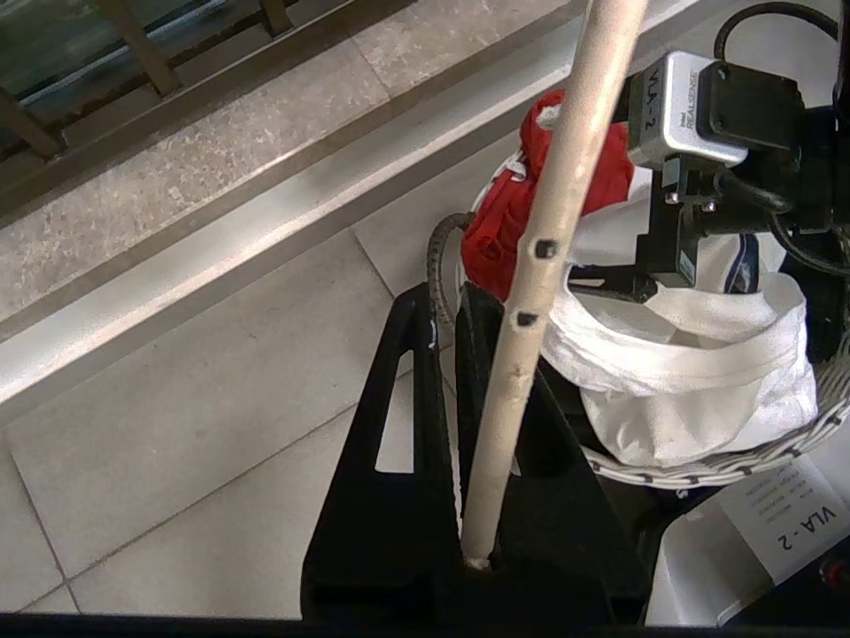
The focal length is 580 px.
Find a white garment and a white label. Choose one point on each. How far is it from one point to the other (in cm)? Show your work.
White garment: pixel (686, 364), depth: about 39.2 cm
White label: pixel (792, 519), depth: about 54.2 cm
Gap in the image plane: about 23.9 cm
Depth gap = 54.2 - 39.2 = 15.0 cm
Distance = sqrt(gap in the image plane^2 + depth gap^2) = sqrt(23.9^2 + 15.0^2) = 28.2 cm
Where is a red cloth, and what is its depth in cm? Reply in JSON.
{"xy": [493, 233], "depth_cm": 52.1}
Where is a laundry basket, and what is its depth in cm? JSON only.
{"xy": [847, 370], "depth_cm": 49.6}
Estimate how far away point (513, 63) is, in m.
0.747
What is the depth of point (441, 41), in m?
0.635
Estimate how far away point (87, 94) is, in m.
0.560
